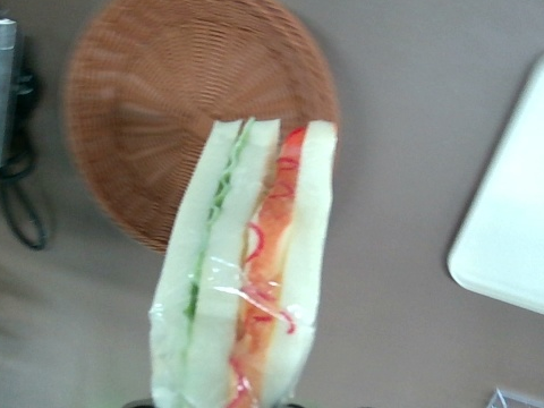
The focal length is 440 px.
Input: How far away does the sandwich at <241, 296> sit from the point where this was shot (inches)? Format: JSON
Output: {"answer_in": 4.7}
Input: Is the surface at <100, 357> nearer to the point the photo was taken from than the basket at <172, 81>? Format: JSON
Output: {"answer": false}
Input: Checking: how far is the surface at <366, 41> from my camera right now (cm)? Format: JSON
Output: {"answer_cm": 45.5}
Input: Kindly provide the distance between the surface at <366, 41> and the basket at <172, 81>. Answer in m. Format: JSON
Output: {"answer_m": 0.210}
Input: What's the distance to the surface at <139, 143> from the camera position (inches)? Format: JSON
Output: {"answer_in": 20.3}
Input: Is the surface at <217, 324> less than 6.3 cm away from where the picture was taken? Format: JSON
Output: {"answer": false}
